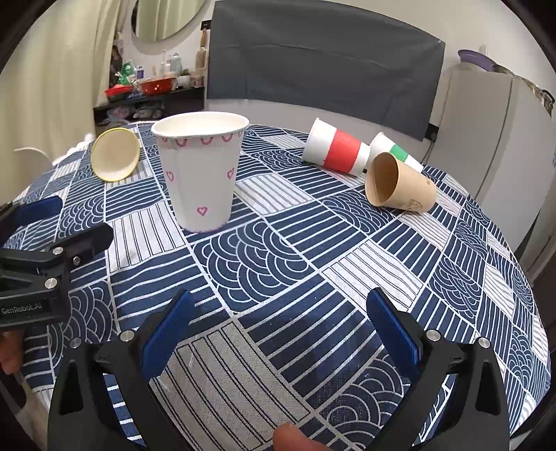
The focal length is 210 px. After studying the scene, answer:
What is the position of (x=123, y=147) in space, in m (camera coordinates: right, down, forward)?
(-0.211, -0.115, 0.222)

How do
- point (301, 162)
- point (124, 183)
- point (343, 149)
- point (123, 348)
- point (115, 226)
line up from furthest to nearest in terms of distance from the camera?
1. point (301, 162)
2. point (343, 149)
3. point (124, 183)
4. point (115, 226)
5. point (123, 348)

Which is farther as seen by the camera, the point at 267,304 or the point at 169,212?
the point at 169,212

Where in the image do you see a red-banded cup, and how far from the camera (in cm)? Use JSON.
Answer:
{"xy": [335, 151], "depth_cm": 27.7}

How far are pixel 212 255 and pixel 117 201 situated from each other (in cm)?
14.9

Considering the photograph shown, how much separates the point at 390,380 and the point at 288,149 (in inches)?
14.44

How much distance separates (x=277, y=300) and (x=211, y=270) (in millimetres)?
53

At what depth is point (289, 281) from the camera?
0.15 meters

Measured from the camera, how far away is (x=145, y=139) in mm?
362

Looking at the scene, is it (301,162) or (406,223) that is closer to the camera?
(406,223)

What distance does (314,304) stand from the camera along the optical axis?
13.9 cm

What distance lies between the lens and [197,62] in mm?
806

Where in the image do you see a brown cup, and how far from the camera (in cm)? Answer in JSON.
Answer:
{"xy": [399, 185], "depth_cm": 20.3}

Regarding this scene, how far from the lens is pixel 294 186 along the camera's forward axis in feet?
0.85

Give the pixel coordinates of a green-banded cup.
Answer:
(396, 152)

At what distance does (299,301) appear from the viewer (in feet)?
0.46

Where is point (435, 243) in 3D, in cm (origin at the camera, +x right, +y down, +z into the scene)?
(19.3, 1.4, 20.8)

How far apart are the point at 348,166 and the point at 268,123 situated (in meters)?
0.84

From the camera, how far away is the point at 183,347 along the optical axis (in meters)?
0.10

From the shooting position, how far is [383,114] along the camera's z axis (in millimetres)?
826
